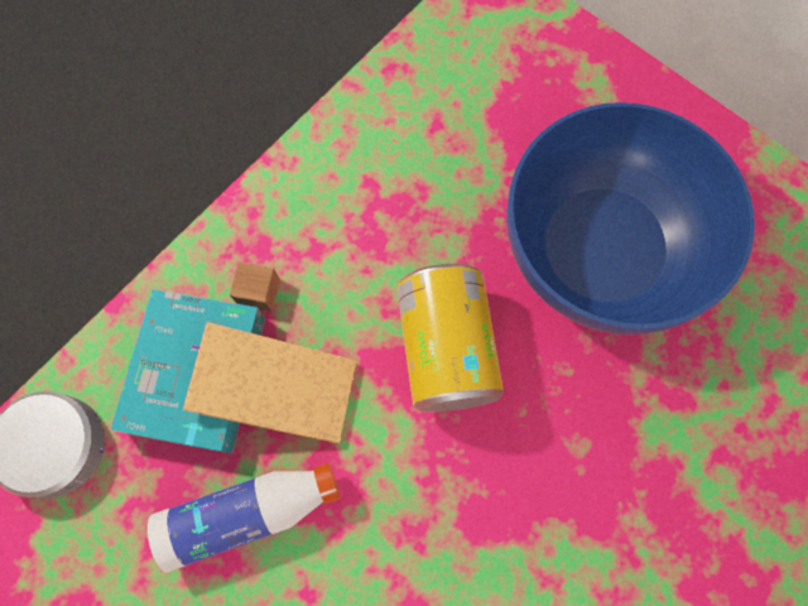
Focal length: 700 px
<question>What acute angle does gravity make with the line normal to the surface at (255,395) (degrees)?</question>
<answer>23°</answer>
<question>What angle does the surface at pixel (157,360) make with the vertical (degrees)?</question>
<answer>90°</answer>
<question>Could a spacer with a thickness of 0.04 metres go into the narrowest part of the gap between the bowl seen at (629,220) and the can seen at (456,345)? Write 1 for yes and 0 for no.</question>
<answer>0</answer>
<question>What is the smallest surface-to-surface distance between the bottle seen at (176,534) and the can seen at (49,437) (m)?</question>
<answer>0.07 metres</answer>
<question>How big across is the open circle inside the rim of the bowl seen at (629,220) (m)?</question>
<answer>0.19 metres</answer>
